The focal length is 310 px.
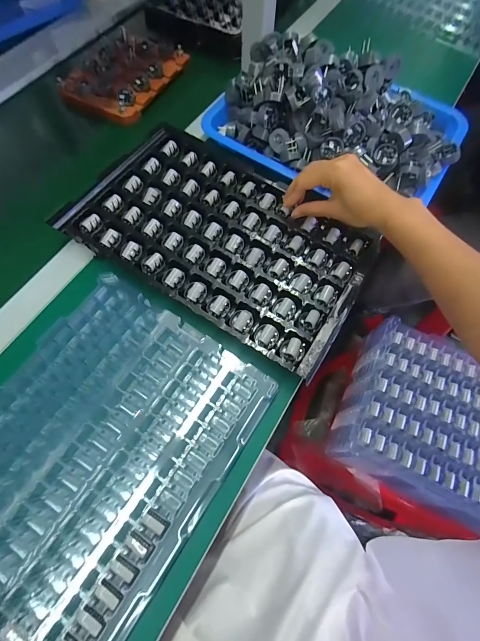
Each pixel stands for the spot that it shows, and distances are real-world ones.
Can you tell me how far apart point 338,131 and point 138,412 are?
0.404 m

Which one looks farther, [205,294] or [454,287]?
[205,294]

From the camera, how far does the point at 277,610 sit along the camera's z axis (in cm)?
35.4

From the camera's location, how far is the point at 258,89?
0.416m

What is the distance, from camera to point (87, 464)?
0.948 ft

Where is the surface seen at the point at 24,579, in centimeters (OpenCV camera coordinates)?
(-17.8, 21.4, 25.6)

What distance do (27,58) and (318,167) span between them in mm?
608

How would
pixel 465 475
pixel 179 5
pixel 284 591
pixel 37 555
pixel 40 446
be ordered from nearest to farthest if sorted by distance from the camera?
pixel 37 555 → pixel 40 446 → pixel 284 591 → pixel 465 475 → pixel 179 5

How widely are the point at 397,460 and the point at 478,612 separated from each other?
0.252 metres

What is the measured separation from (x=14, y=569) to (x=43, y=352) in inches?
7.37

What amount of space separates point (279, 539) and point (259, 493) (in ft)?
0.219

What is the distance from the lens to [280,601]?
0.361m

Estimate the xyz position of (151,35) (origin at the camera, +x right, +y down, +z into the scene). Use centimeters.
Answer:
(-16.6, -53.5, 58.2)

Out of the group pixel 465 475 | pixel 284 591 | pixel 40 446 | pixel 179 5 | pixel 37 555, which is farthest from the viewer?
pixel 179 5

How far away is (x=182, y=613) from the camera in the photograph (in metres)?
0.387

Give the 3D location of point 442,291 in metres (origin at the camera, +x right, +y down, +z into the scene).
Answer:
(0.198, -0.029, 0.302)

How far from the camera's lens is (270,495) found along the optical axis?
47.5 centimetres

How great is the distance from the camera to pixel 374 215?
12.59 inches

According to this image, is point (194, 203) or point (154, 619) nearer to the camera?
point (154, 619)

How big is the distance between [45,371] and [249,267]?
0.815 ft

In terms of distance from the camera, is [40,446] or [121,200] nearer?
[40,446]

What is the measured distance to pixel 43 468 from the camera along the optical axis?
291 millimetres

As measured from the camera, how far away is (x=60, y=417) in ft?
1.008
